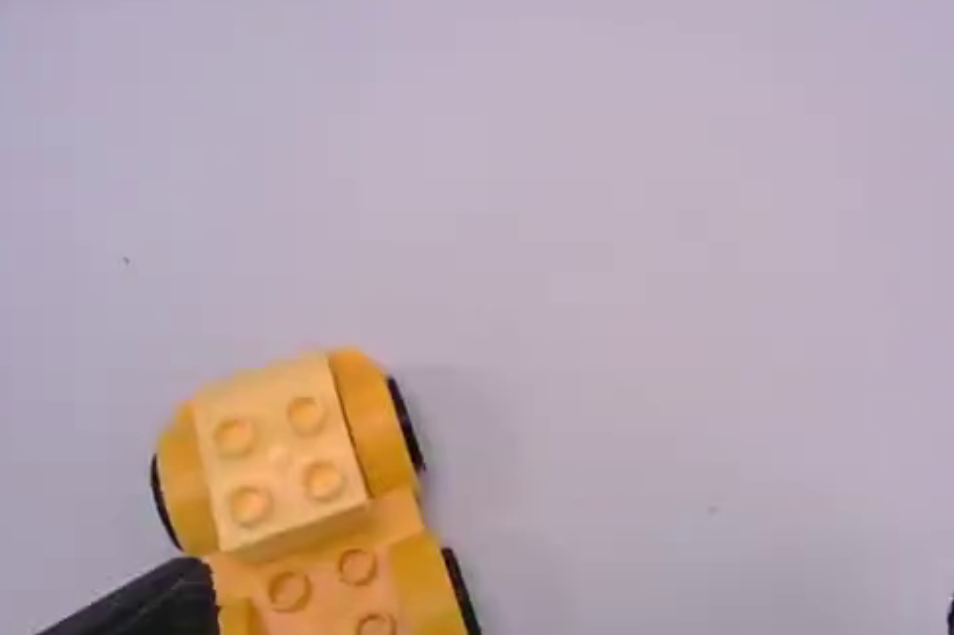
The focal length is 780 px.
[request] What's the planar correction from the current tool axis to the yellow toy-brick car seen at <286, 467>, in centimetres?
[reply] left: 6.7 cm / down: 3.3 cm
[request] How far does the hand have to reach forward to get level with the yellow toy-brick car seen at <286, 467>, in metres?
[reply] ~0.069 m
